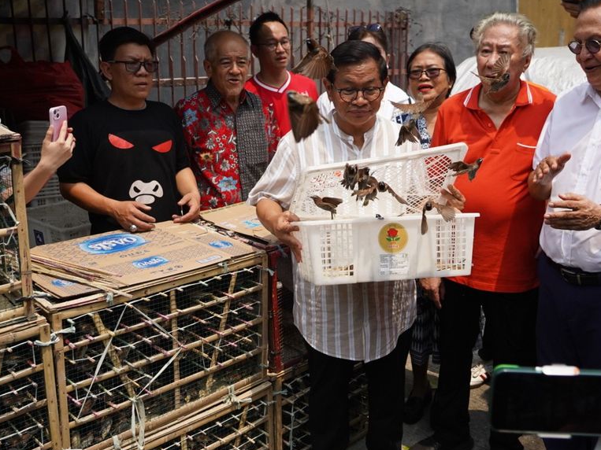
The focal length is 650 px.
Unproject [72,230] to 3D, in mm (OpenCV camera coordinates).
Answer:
(-1423, 31, 4227)

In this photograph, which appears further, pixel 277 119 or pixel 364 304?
pixel 277 119

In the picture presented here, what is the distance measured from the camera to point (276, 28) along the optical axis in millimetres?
4303

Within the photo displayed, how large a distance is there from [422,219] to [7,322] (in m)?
1.55

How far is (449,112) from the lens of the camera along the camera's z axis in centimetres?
333

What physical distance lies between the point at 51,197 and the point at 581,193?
154 inches

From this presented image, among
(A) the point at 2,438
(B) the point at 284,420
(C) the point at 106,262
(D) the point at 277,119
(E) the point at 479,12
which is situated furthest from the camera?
(E) the point at 479,12

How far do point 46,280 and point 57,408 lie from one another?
1.61 feet

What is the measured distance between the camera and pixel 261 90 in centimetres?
437

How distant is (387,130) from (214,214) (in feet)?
3.70

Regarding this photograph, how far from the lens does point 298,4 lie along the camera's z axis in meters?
7.43

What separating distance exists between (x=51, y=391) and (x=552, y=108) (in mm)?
2445

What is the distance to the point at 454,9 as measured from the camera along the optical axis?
9509 millimetres

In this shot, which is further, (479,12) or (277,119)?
(479,12)

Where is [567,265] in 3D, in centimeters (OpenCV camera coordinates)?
(117, 18, 278)

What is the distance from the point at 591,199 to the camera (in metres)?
2.69

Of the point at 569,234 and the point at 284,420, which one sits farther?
the point at 284,420

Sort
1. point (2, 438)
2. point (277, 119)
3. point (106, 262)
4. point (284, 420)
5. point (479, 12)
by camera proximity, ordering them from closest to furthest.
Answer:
1. point (2, 438)
2. point (106, 262)
3. point (284, 420)
4. point (277, 119)
5. point (479, 12)

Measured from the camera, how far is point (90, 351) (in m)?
2.66

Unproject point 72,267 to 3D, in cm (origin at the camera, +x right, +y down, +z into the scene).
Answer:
(-93, 17, 275)

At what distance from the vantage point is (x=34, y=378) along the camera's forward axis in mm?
2472

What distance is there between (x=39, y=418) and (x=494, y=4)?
961cm

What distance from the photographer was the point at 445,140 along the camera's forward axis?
333cm
